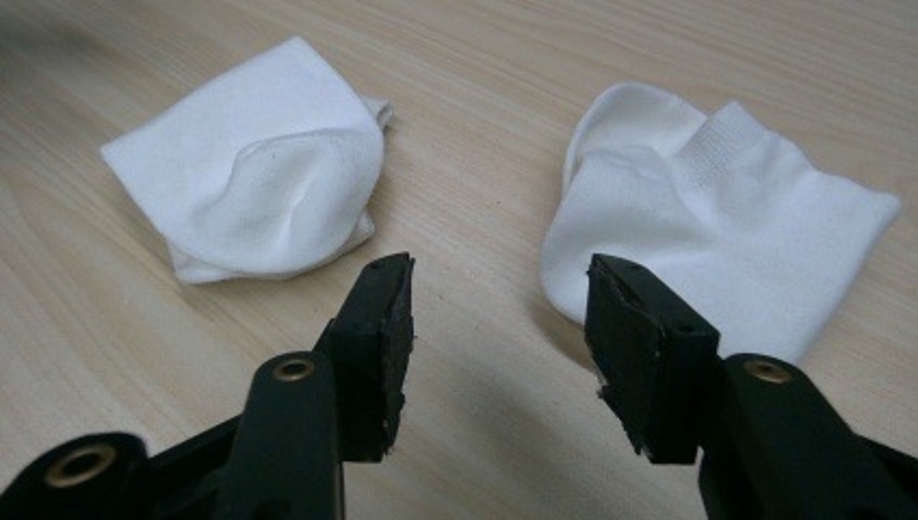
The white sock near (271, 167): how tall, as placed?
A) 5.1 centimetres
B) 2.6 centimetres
B)
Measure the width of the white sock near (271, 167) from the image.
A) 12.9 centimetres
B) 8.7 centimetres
B)
